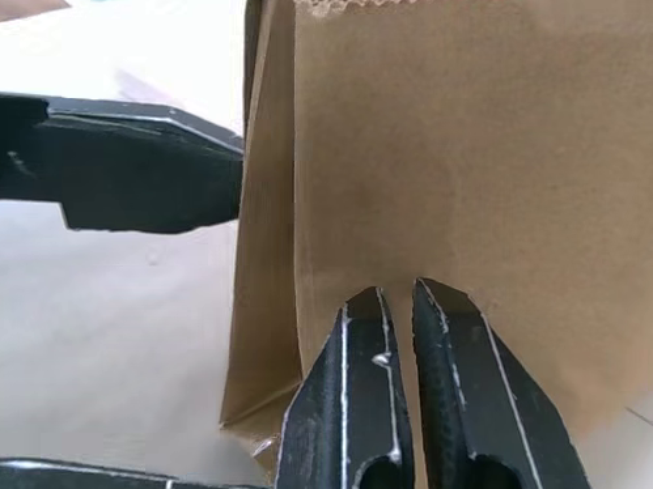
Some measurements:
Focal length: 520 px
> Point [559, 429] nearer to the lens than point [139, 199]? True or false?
True.
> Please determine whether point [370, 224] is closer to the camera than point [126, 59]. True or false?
True.
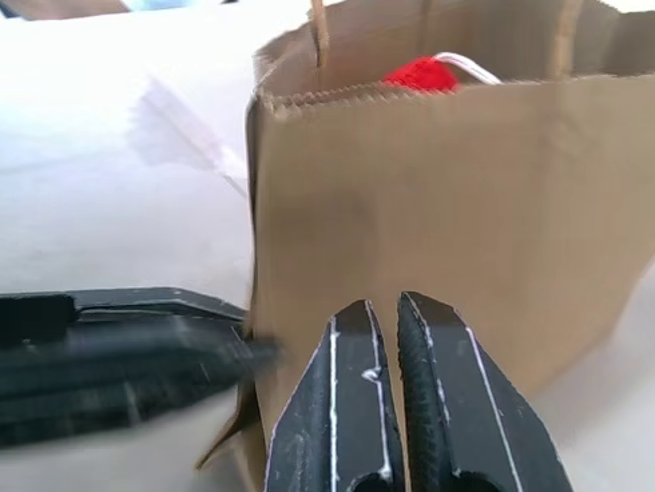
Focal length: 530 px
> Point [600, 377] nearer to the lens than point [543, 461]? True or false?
False.
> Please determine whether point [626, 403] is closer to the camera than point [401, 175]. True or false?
False.
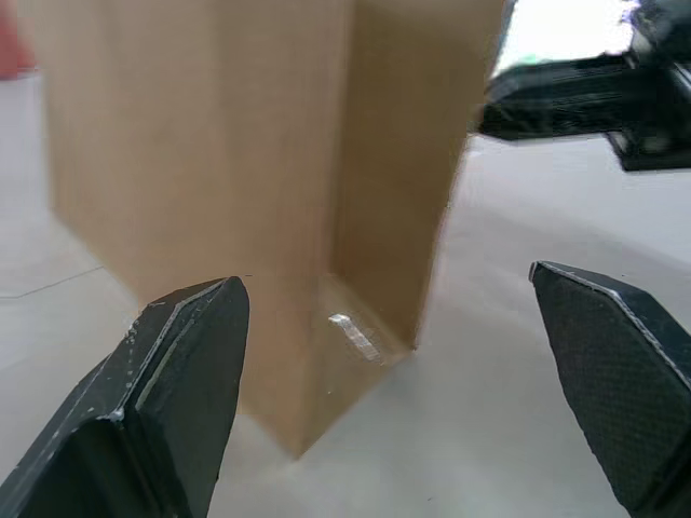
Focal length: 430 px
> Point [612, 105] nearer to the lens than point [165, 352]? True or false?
False.
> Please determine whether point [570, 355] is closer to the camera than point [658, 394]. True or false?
False.
